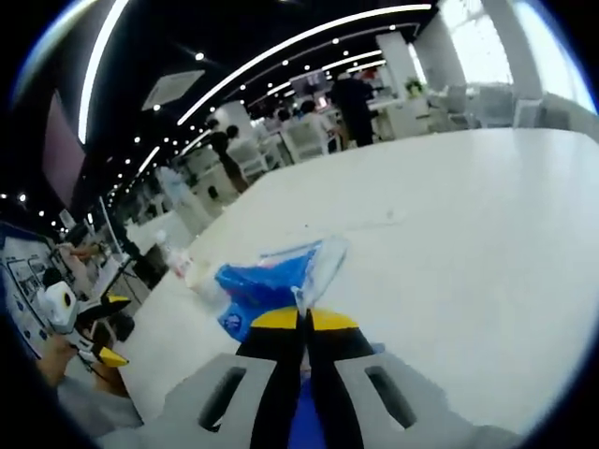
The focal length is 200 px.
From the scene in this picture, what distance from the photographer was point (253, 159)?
2785 mm

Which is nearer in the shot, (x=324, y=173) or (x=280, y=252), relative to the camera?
(x=280, y=252)

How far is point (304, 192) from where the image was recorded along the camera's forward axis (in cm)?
66.6

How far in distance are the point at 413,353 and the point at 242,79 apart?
222.94 inches

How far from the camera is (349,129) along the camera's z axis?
2337mm

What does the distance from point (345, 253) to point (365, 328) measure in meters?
0.151

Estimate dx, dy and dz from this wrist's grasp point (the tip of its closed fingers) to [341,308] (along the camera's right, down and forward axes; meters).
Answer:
(0.042, 0.068, 0.130)

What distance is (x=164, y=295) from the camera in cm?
46.7

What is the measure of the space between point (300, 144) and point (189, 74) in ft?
7.224

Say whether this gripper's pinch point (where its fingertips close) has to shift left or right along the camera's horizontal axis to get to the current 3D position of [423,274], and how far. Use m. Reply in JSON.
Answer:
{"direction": "right", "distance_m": 0.160}

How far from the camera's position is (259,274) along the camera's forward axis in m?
0.146

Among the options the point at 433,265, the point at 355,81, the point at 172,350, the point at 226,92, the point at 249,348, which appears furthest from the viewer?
the point at 226,92

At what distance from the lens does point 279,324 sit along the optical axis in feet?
0.290

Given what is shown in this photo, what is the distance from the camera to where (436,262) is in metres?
0.243

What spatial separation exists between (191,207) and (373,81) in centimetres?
520.5

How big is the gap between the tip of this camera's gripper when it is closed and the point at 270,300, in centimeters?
3.6

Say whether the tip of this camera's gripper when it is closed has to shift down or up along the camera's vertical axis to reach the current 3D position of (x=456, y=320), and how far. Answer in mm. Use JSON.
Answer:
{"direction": "down", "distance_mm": 64}

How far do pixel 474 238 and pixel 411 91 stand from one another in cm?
308.4

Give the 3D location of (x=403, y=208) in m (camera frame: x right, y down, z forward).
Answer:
(0.211, -0.027, 0.381)

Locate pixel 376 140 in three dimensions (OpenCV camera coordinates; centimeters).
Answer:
(102.0, -112.2, 248.2)

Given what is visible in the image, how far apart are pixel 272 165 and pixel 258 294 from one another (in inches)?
119.56

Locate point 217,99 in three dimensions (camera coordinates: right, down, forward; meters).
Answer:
(-2.264, -3.198, 4.155)

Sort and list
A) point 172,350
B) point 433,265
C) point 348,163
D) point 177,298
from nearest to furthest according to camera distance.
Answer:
point 433,265 < point 172,350 < point 177,298 < point 348,163

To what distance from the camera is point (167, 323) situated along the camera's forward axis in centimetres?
35.3

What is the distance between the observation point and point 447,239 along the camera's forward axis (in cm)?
26.4

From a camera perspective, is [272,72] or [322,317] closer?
[322,317]

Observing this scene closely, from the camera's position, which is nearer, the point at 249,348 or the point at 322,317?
the point at 249,348
